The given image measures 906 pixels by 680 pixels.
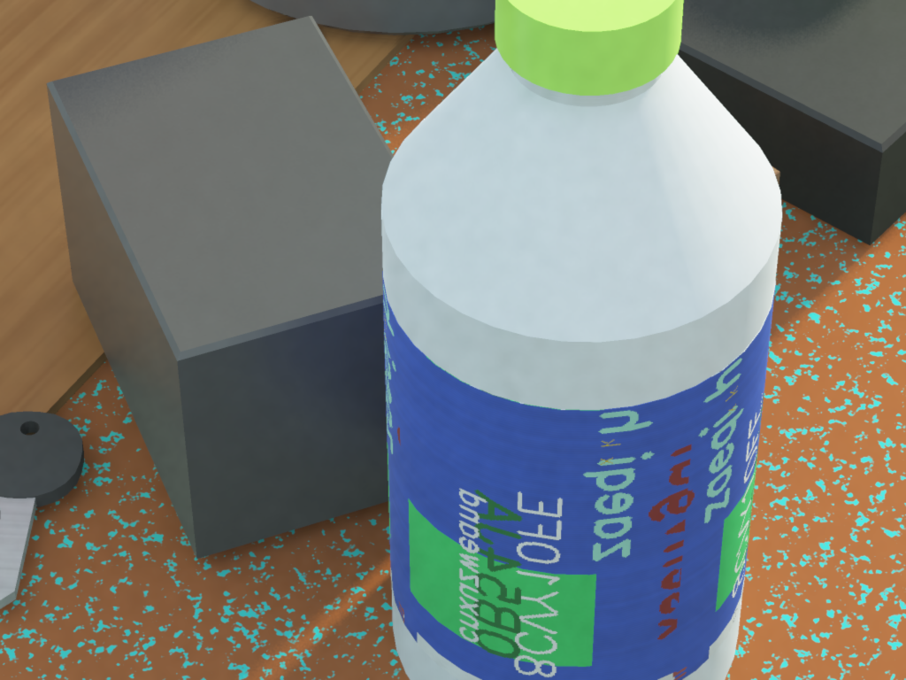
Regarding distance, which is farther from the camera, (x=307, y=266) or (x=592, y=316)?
(x=307, y=266)

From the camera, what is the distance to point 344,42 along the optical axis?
0.697 meters

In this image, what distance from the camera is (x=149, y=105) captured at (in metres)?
0.592

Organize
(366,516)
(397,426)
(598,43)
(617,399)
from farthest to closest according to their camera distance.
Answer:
(366,516) > (397,426) > (617,399) > (598,43)

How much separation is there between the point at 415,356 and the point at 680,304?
49 mm

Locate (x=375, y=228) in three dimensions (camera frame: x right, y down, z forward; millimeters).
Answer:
(-15, -22, 566)

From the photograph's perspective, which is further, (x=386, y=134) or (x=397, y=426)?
(x=386, y=134)

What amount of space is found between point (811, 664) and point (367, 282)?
0.114m

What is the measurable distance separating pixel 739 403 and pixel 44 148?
0.228 m

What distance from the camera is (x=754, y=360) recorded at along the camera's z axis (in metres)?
0.501

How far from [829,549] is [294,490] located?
0.356ft

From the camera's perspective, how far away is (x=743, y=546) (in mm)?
543

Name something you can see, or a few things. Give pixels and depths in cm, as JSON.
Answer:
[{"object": "block", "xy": [235, 273], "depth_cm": 55.7}]

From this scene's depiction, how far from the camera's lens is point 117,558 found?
23.14 inches

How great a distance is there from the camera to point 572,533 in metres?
0.506

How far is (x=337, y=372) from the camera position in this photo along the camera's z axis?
22.09 inches

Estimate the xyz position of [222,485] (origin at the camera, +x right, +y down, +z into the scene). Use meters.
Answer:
(-0.045, 0.028, 0.570)

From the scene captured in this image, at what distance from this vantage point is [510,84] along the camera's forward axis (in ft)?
1.544
